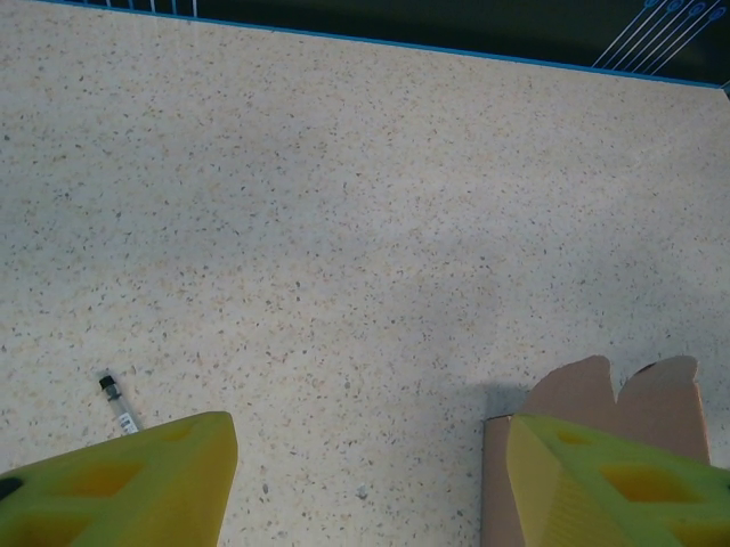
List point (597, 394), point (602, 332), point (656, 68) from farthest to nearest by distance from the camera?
point (656, 68)
point (602, 332)
point (597, 394)

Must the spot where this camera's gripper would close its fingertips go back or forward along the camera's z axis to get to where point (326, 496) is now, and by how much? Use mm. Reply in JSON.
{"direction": "forward", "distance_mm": 196}

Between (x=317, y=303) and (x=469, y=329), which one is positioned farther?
(x=469, y=329)

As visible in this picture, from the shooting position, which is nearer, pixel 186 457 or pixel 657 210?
pixel 186 457

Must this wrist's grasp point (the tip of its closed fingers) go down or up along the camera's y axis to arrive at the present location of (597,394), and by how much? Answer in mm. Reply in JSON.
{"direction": "down", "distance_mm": 24}

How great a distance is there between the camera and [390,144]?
421 mm

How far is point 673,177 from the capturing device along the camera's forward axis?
0.535 m

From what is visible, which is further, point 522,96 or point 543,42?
point 543,42

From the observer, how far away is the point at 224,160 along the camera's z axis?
362mm

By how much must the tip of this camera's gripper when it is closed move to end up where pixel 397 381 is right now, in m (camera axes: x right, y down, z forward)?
(0.023, 0.047, 0.240)

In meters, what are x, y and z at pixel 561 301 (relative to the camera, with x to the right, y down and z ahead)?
(0.182, 0.026, 0.409)

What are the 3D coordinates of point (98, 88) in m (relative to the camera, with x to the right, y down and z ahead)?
(-0.214, -0.149, 0.354)

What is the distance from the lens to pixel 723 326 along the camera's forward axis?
0.460 meters

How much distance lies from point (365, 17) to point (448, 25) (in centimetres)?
9.9

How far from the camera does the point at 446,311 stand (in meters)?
0.368

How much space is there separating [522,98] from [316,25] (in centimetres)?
24.4

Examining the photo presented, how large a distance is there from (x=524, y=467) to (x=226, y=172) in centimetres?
33.1

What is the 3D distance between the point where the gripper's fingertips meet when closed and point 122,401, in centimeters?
23.7

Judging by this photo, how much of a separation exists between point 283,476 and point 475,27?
50.5 cm

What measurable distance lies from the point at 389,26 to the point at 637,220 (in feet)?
1.136

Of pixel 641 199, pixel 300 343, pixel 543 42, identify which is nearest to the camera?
pixel 300 343

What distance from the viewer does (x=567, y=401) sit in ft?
0.740

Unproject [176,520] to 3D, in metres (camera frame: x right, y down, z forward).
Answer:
(-0.029, 0.038, 0.068)

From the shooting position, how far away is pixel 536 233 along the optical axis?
17.03 inches

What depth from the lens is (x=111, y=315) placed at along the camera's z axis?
0.292 metres

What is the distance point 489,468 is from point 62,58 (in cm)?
46.0

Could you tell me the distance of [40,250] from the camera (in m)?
0.295
